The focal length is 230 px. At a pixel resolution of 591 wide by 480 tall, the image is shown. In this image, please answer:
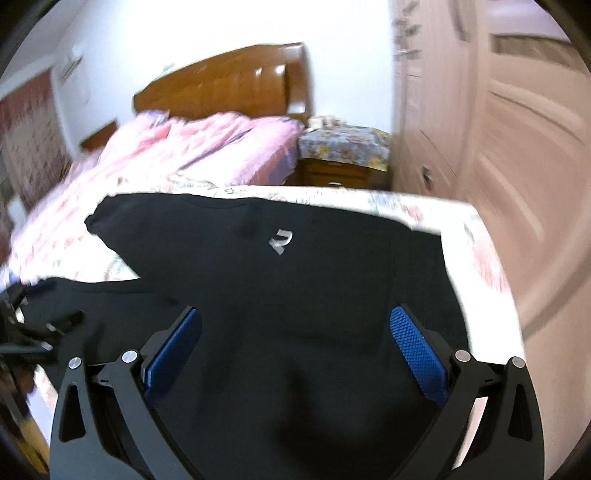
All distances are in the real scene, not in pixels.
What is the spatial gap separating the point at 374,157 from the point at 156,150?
4.048ft

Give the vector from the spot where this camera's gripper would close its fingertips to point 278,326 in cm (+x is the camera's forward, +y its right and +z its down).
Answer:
(8.0, -1.9, 4.2)

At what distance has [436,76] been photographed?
1.479 ft

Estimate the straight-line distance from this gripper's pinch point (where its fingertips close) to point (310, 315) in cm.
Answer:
9.5

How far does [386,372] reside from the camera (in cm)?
16.5

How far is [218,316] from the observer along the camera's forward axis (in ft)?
0.72

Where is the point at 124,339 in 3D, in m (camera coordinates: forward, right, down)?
(0.215, -0.226, 0.124)

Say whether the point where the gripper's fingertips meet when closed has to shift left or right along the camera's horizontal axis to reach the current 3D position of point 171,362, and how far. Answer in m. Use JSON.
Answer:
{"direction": "left", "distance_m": 0.051}

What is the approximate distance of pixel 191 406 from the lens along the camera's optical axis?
15.9cm

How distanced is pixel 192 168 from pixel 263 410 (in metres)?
0.94

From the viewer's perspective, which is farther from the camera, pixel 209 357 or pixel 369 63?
pixel 369 63

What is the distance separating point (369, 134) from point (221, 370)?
1.49 m

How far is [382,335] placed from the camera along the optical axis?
19.1 cm

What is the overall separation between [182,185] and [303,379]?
0.72 meters

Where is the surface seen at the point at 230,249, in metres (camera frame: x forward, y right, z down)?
(0.291, -0.087, 0.005)

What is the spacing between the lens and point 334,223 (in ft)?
1.05

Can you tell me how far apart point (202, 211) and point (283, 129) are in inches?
39.65

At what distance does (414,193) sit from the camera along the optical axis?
83.0 cm

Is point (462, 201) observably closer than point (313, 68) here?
Yes

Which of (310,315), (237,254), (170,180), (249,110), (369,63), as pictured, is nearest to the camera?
(310,315)

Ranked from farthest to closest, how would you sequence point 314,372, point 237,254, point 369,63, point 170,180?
point 369,63
point 170,180
point 237,254
point 314,372

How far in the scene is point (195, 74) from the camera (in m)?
1.30

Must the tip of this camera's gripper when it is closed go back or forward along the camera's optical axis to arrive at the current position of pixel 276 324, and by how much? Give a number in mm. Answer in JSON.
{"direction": "forward", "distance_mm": 81}

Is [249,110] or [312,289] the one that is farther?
[249,110]

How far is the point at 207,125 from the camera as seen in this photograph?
1233mm

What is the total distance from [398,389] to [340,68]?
1695 millimetres

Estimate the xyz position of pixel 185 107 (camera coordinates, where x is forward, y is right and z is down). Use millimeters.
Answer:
(1454, -911, -1128)
